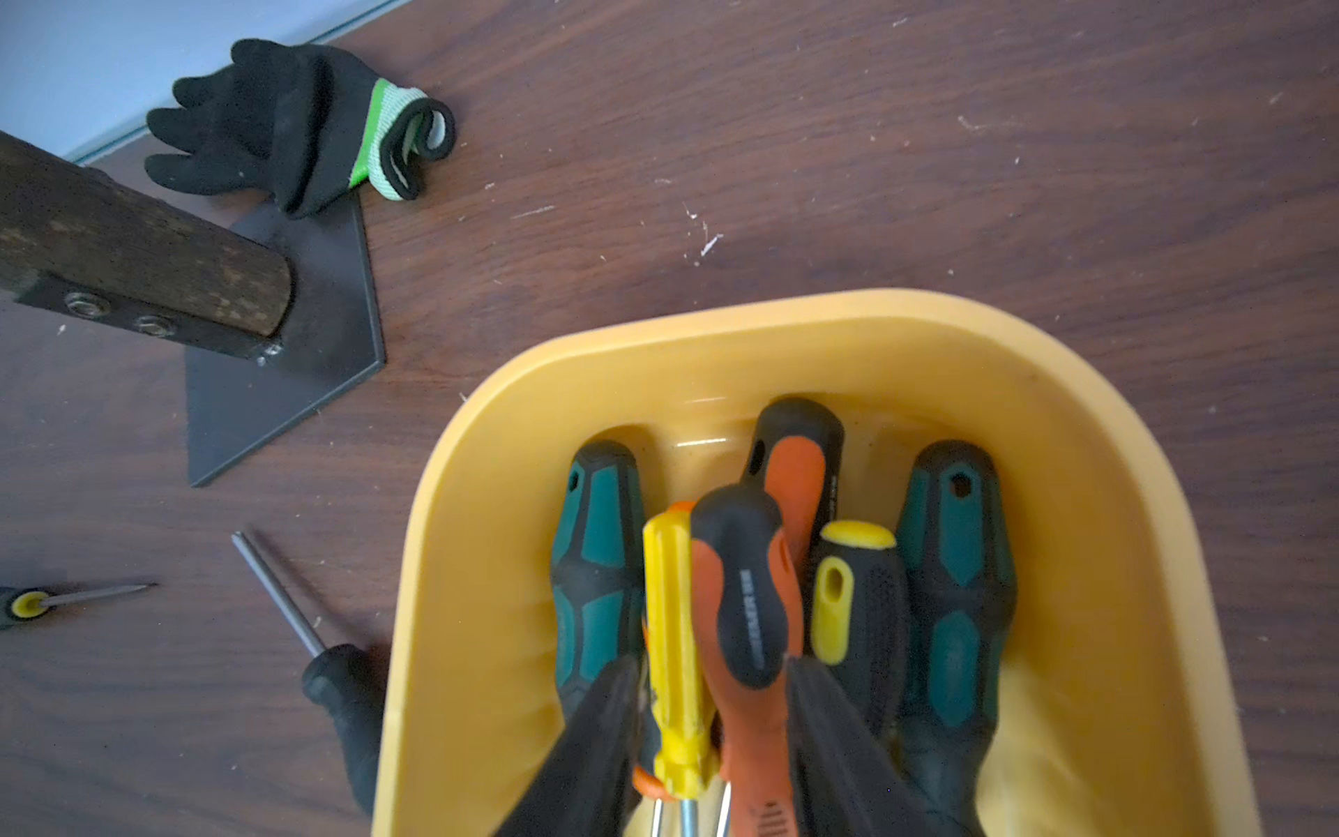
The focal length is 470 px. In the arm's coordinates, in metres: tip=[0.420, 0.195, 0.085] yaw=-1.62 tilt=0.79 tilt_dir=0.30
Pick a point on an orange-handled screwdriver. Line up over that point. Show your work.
Orange-handled screwdriver: at (746, 588)
Where the gripper would land: (712, 673)
Gap right in the image ≈ 0.010 m
Gap up in the image ≈ 0.019 m
Image right, in the arm's axes = (cos(yaw), sin(yaw)) = (cos(-1.62), sin(-1.62)) = (-0.049, -0.999)
Image up, in the arm's axes = (-sin(yaw), cos(yaw)) = (0.999, -0.049)
Move = gap right · image right + gap up · image up = 0.010 · (-0.049, -0.999) + 0.019 · (0.999, -0.049) = (0.018, -0.011) m
New position = tip + move = (0.420, 0.195) + (0.018, -0.011) = (0.438, 0.184) m
Distance to move = √(0.018² + (-0.011)²) = 0.021 m
Lined up before the move (within 0.02 m)? 0.021 ≥ 0.02, so no
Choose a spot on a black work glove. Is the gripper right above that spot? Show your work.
Black work glove: at (295, 123)
Where the gripper would land: (712, 673)
Gap right in the image ≈ -0.241 m
Gap up in the image ≈ 0.236 m
Image right, in the arm's axes = (cos(yaw), sin(yaw)) = (cos(-1.62), sin(-1.62)) = (-0.049, -0.999)
Image up, in the arm's axes = (-sin(yaw), cos(yaw)) = (0.999, -0.049)
Move = gap right · image right + gap up · image up = -0.241 · (-0.049, -0.999) + 0.236 · (0.999, -0.049) = (0.248, 0.229) m
New position = tip + move = (0.420, 0.195) + (0.248, 0.229) = (0.668, 0.424) m
Distance to move = √(0.248² + 0.229²) = 0.338 m
Lined up (within 0.02 m)? 0.338 ≥ 0.02, so no
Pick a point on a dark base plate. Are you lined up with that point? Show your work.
Dark base plate: at (248, 399)
Where the gripper would land: (712, 673)
Gap right in the image ≈ -0.283 m
Gap up in the image ≈ 0.102 m
Image right, in the arm's axes = (cos(yaw), sin(yaw)) = (cos(-1.62), sin(-1.62)) = (-0.049, -0.999)
Image up, in the arm's axes = (-sin(yaw), cos(yaw)) = (0.999, -0.049)
Move = gap right · image right + gap up · image up = -0.283 · (-0.049, -0.999) + 0.102 · (0.999, -0.049) = (0.116, 0.278) m
New position = tip + move = (0.420, 0.195) + (0.116, 0.278) = (0.536, 0.473) m
Distance to move = √(0.116² + 0.278²) = 0.301 m
Lined up (within 0.02 m)? 0.301 ≥ 0.02, so no
